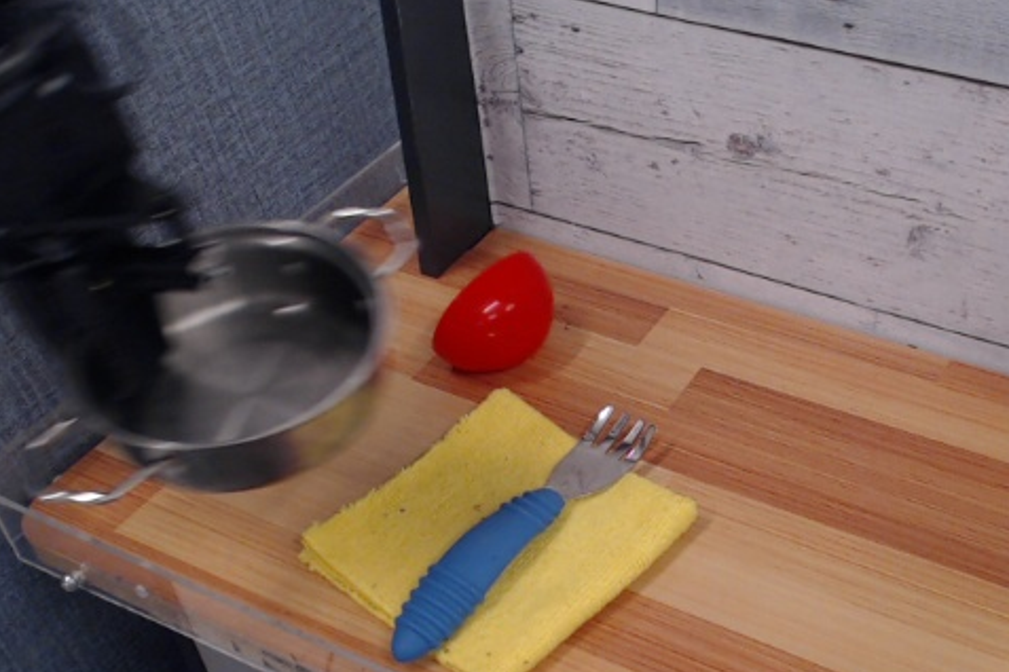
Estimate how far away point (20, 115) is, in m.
0.356
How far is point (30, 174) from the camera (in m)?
0.361
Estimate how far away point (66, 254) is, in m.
0.393
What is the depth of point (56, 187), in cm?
37.0
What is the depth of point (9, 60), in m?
0.344
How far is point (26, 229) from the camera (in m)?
0.372
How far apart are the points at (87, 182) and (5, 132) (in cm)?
3.2
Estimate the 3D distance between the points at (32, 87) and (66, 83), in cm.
1.3
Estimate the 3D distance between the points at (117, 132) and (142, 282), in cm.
4.8
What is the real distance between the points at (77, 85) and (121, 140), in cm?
2.2
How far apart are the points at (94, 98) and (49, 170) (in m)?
0.029
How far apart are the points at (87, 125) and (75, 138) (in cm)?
0.7
